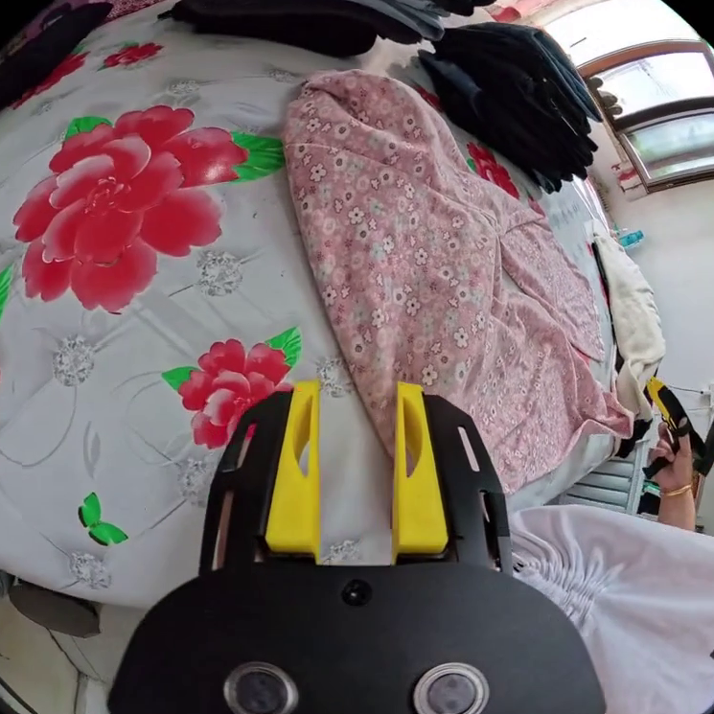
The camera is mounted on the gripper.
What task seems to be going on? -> Folding clothes
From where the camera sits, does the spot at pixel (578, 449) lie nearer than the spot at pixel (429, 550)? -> No
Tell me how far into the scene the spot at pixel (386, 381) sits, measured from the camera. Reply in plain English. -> In camera coordinates, the spot at pixel (386, 381) has a depth of 212 mm.
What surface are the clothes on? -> A white cover with red flowers
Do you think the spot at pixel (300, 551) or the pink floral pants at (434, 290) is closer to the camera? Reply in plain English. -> Of the pink floral pants at (434, 290) and the spot at pixel (300, 551), the one nearer the lens is the spot at pixel (300, 551).
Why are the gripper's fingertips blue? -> They aren't blue; they're yellow.
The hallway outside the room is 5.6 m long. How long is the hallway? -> 5.6 m
